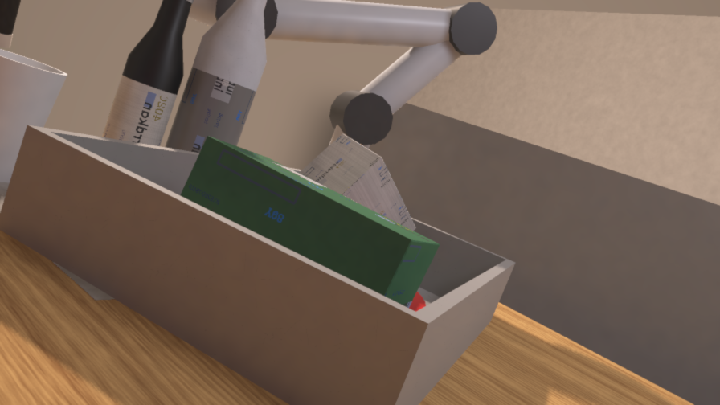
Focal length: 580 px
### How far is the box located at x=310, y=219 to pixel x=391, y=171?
28.8 inches.

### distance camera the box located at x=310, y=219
15.3 inches.

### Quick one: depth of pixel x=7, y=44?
29.0 inches.

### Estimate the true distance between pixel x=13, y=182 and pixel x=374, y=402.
11.3 inches.

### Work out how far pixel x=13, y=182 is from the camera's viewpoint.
15.4 inches.

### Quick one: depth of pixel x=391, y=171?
43.7 inches.

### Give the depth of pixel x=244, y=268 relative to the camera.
12.8 inches.

